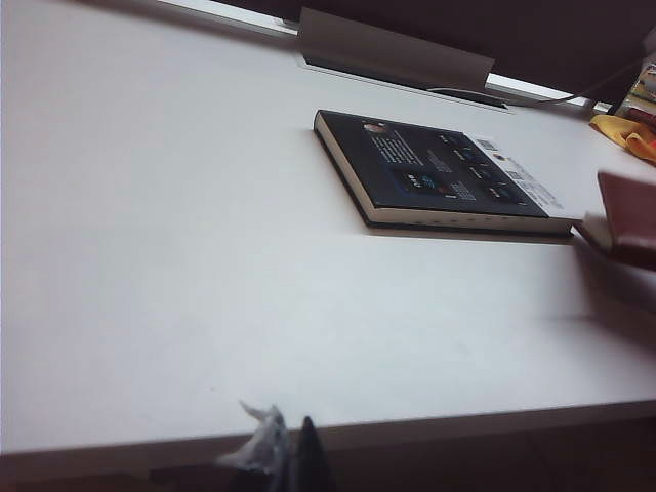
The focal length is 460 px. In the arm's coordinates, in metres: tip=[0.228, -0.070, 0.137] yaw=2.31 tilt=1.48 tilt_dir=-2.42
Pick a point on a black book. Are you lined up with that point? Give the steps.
Black book: at (411, 174)
Spot straight below the gripper: below the image
Offset right in the image ≈ 0.096 m
Offset up in the image ≈ 0.334 m
Image right, in the arm's axes = (cos(yaw), sin(yaw)) = (cos(2.31), sin(2.31)) = (-0.674, 0.739)
Image up, in the arm's axes = (-sin(yaw), cos(yaw)) = (-0.739, -0.674)
Move = offset right · image right + offset up · image up = 0.096 · (-0.674, 0.739) + 0.334 · (-0.739, -0.674) = (-0.312, -0.154) m
Target = tip + move = (0.228, -0.070) + (-0.312, -0.154) = (-0.084, -0.224) m
Length of the move = √((-0.312)² + (-0.154)²) = 0.348 m
Lined up (within 0.02 m)? 0.348 ≥ 0.02, so no
